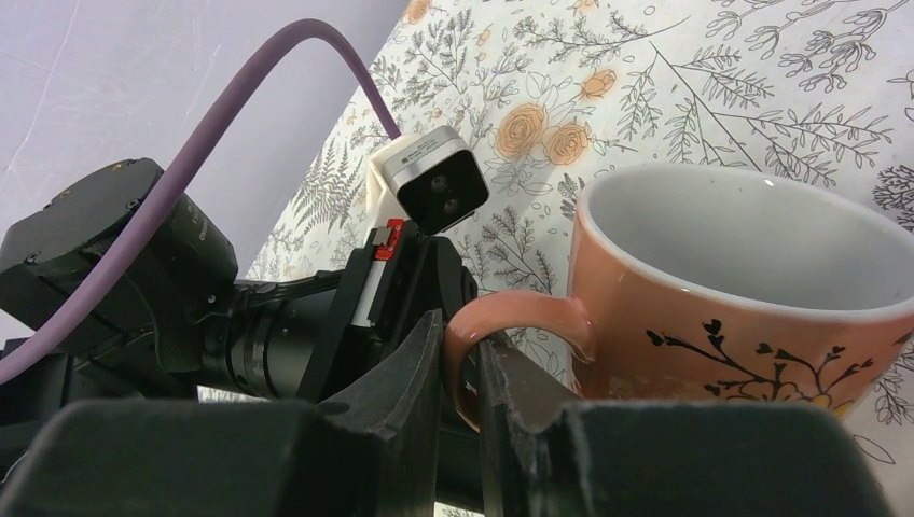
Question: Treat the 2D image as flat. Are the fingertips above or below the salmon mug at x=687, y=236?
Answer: In the 2D image, the fingertips are below the salmon mug at x=687, y=236.

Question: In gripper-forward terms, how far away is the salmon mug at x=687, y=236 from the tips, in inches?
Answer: Close to 0.6 in.

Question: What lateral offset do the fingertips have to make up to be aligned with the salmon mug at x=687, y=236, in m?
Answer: About 0.070 m to the right.

